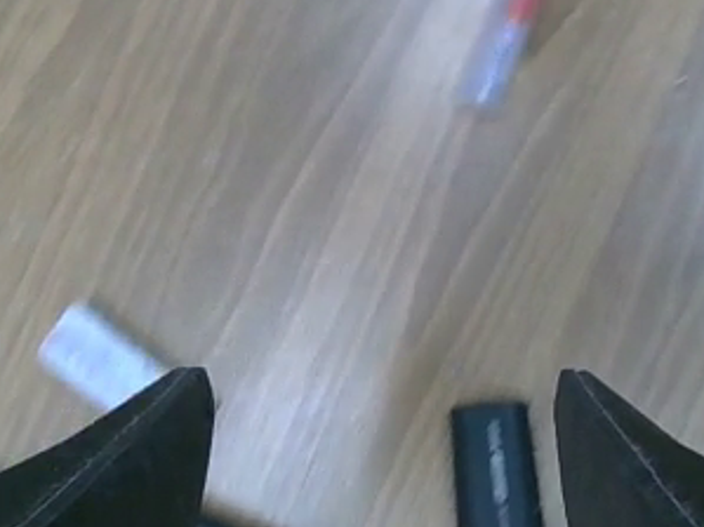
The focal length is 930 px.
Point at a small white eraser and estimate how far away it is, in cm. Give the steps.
Pixel: (81, 351)
Edges: (75, 392), (122, 333)
Apparent span = sqrt((122 - 75)**2 + (392 - 333)**2) = 75 px
Real span ~ 2.3 cm
Distance = focal length * real span / apparent span = 930 * 2.3 / 75 = 28.5 cm
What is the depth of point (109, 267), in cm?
29.5
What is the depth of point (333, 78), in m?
0.30
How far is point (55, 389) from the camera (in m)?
0.29
